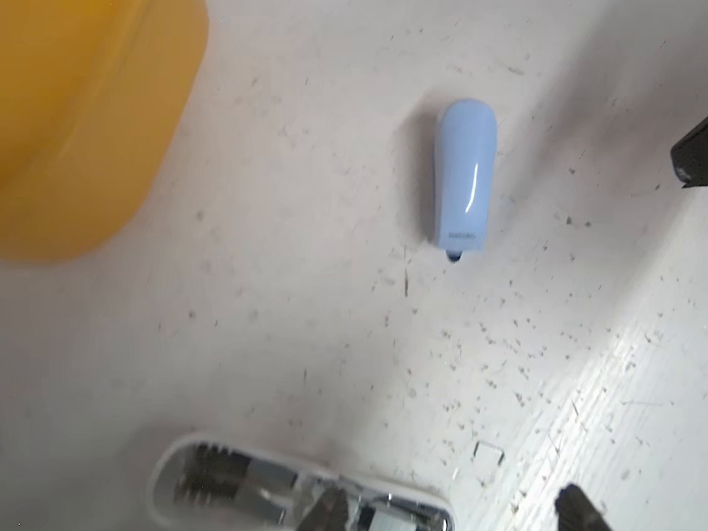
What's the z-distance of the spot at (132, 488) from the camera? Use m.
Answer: 0.191m.
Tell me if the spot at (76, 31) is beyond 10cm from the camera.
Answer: Yes.
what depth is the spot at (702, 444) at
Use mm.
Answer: 168mm.
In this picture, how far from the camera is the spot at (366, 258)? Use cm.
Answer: 19.9cm.
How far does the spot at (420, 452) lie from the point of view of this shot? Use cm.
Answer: 18.1cm.
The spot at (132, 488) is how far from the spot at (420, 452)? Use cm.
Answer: 11.3cm.
